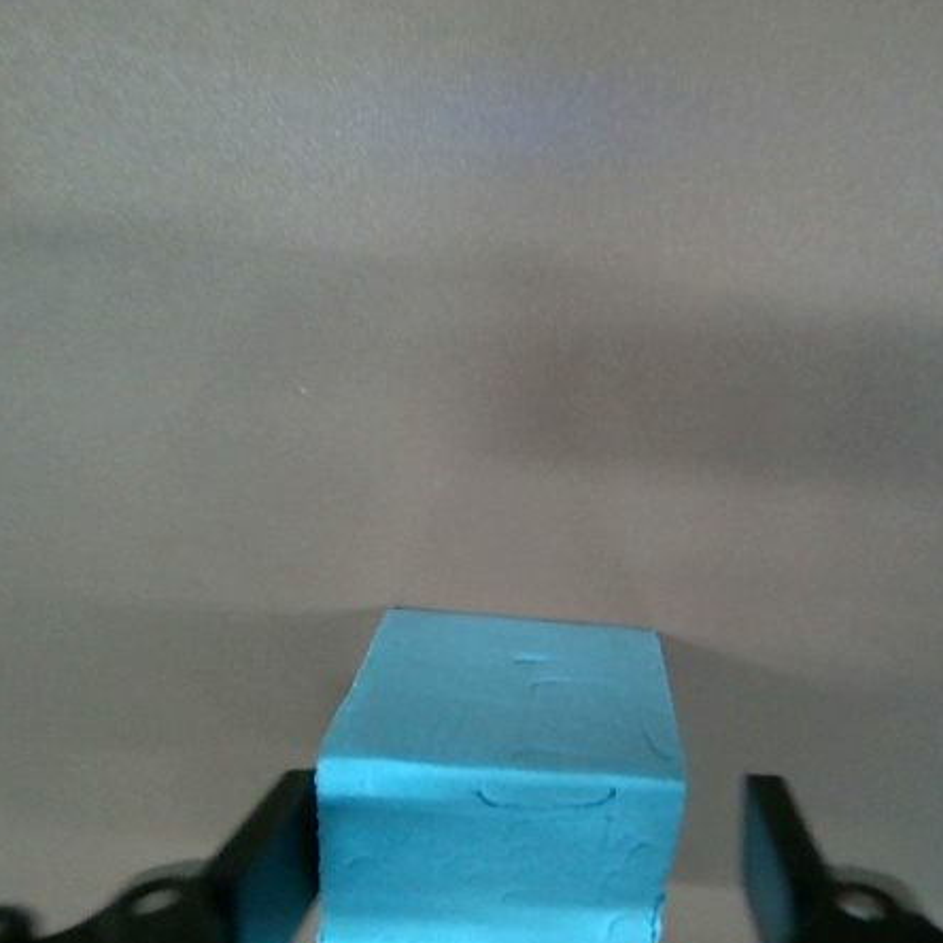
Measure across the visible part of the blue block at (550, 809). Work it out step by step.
True span ≈ 6.0 cm
Edge pixels: (319, 809), (682, 809)
Apparent span = 682 - 319 = 363 px
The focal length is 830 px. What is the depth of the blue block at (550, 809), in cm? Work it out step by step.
Distance = focal length × true span / apparent span = 830 × 6.0 / 363 = 13.7 cm
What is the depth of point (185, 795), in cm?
20.1
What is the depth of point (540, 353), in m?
0.17
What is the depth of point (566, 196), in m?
0.16
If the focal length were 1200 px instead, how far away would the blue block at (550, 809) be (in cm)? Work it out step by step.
Distance = focal length × true span / apparent span = 1200 × 6.0 / 363 = 19.8 cm
